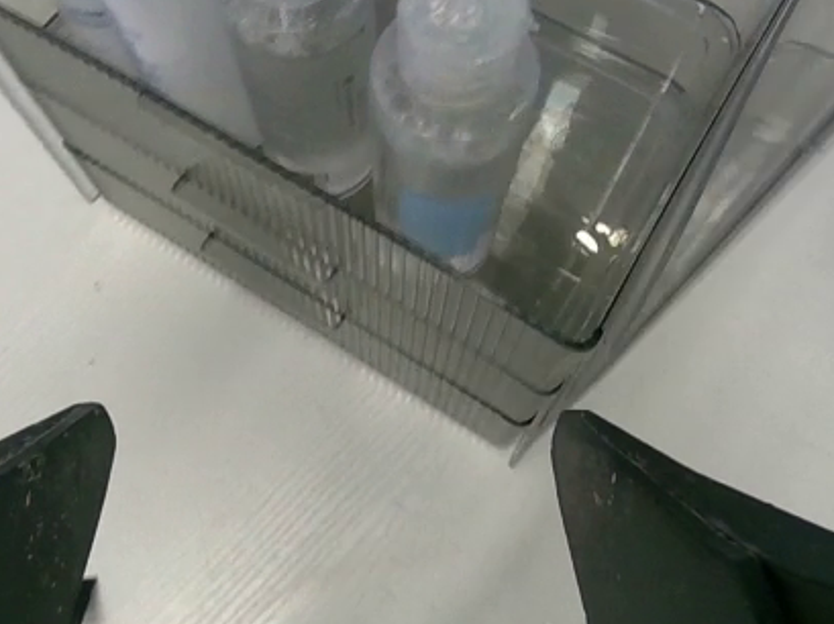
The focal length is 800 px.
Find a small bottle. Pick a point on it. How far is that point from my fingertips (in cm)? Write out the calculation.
Where the fingertips would meet: pixel (331, 424), depth: about 14.9 cm
Small bottle: pixel (457, 66), depth: about 16.9 cm
Forward = object depth - fingertip depth = 16.9 - 14.9 = 2.0 cm
Right of the fingertips: about 2.6 cm
Down from the fingertips: about -7.4 cm
Straight-line distance = sqrt(forward^2 + right^2 + down^2) = sqrt(2.0^2 + 2.6^2 + (-7.4)^2) = 8.1 cm
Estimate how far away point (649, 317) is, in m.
0.377
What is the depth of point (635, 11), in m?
0.334
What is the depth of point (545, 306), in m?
0.377
